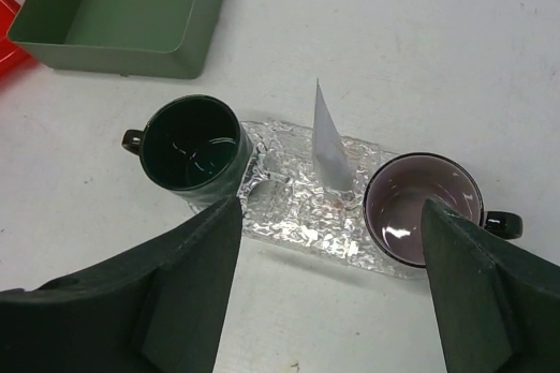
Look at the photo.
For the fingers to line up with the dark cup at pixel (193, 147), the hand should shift 0.14 metres left.
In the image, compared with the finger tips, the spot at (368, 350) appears lower.
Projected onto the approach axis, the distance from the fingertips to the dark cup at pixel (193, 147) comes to 0.20 metres.
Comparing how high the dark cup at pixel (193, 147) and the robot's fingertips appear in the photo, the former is higher.
